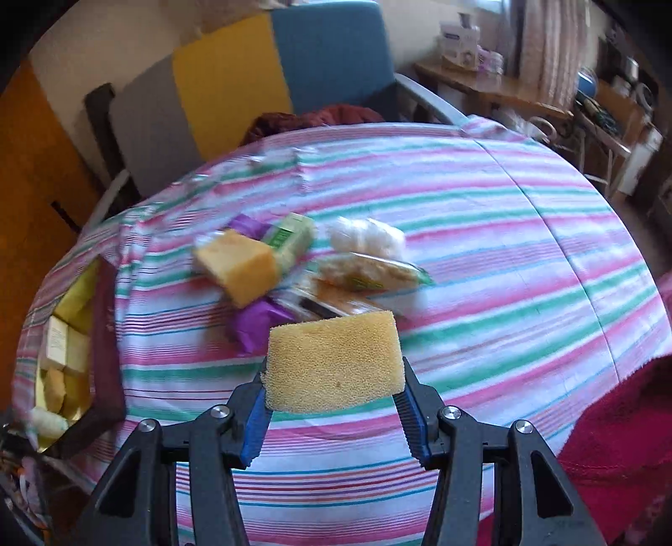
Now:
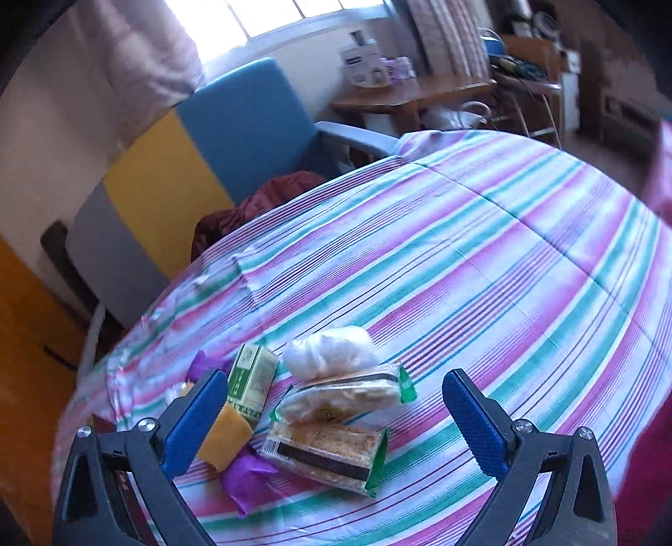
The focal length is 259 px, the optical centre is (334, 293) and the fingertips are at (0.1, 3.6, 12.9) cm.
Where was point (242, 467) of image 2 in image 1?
[259, 308]
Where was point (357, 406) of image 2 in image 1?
[385, 279]
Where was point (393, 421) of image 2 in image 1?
[404, 309]
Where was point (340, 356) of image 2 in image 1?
[377, 243]
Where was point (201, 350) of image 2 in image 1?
[241, 213]
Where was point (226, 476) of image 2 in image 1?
[240, 315]
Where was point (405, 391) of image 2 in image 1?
[423, 281]
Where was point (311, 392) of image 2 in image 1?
[349, 257]
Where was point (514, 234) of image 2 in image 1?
[534, 224]
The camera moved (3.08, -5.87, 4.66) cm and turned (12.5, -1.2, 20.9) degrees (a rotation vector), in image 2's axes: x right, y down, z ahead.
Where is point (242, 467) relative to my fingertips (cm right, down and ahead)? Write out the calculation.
Match in image 1: (259, 308)
Lens distortion: too large to triangulate
Depth ~ 16.1 cm
Right of the camera ~ -7.3 cm
Down from the camera ~ 13.8 cm
Offset = (right, down, depth) - fingertips = (-7.3, 13.8, 16.1) - (0.1, 3.6, 12.9) = (-7.4, 10.2, 3.2) cm
Between the fingers? no
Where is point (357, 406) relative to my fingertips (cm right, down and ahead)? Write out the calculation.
Match in image 1: (385, 279)
Lens distortion: too large to triangulate
Depth ~ 16.7 cm
Right of the camera ~ 1.6 cm
Down from the camera ~ 7.8 cm
Offset = (right, down, depth) - fingertips = (1.6, 7.8, 16.7) - (0.1, 3.6, 12.9) = (1.5, 4.2, 3.8) cm
Between the fingers? no
